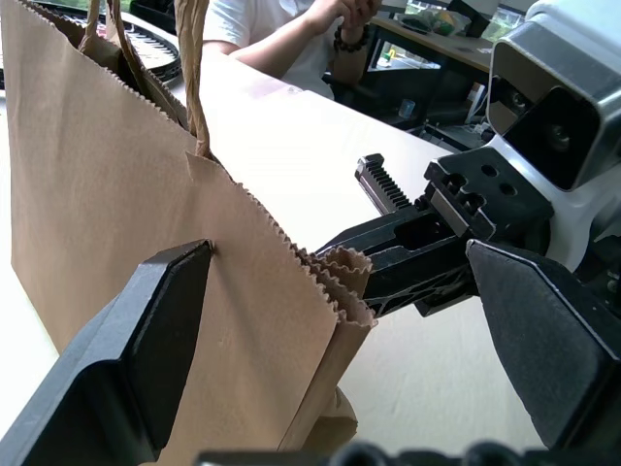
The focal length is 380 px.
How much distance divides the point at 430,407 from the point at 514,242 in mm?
135

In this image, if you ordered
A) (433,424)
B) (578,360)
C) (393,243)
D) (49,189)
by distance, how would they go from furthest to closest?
1. (433,424)
2. (49,189)
3. (393,243)
4. (578,360)

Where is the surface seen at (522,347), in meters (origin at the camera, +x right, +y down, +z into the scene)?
(0.045, 0.024, 0.081)

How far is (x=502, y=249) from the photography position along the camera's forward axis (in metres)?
0.092

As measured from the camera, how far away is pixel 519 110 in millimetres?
119

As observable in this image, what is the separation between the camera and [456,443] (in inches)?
8.01

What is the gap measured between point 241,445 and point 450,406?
160 mm

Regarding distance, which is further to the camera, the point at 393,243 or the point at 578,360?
the point at 393,243

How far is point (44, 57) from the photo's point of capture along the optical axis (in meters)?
0.148

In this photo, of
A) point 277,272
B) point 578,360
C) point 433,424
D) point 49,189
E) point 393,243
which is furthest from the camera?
point 433,424

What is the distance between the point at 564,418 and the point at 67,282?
172mm

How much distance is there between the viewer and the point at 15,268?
0.686 feet

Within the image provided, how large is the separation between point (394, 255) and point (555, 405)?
0.194 feet

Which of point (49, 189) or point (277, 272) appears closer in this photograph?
point (277, 272)

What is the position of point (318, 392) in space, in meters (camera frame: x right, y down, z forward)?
(0.002, 0.040, 0.095)

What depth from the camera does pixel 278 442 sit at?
96mm

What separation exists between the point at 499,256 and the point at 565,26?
6.7cm

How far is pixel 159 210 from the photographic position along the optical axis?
0.384 ft

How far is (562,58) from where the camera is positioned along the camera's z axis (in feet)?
0.323

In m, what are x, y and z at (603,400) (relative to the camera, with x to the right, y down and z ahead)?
(0.047, 0.027, 0.061)

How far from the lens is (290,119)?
18.98 inches

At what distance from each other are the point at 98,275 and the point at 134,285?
0.261 feet

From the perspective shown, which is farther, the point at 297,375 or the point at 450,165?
the point at 450,165
